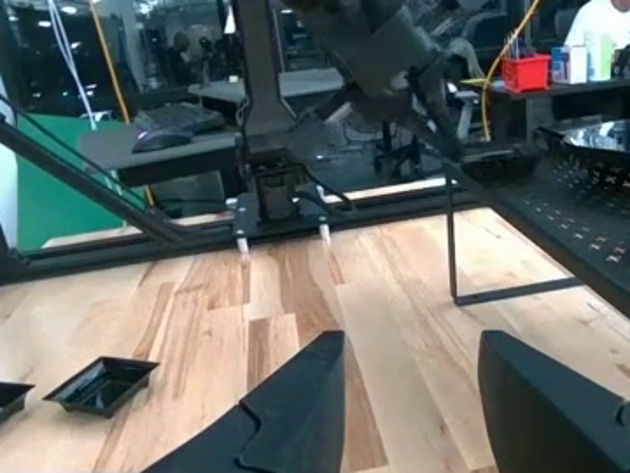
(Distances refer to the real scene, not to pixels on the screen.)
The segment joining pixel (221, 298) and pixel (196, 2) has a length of 298.3cm.
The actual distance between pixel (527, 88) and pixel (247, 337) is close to 221.3cm.
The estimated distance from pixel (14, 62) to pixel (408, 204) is 288.0cm.
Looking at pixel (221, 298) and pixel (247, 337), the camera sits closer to pixel (247, 337).
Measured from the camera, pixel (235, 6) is 63.2cm away.
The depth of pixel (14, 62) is 302.3cm.
